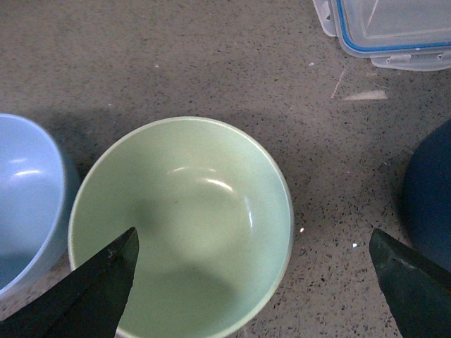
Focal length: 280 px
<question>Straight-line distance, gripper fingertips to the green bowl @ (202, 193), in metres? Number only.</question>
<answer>0.116</answer>
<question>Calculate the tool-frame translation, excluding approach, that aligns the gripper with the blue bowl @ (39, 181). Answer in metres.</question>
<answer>left by 0.164; down by 0.053</answer>
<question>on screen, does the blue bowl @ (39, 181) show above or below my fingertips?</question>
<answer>above</answer>
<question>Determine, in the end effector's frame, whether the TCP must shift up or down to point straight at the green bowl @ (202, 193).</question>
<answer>down</answer>
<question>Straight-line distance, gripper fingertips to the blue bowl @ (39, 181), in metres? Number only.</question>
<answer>0.211</answer>
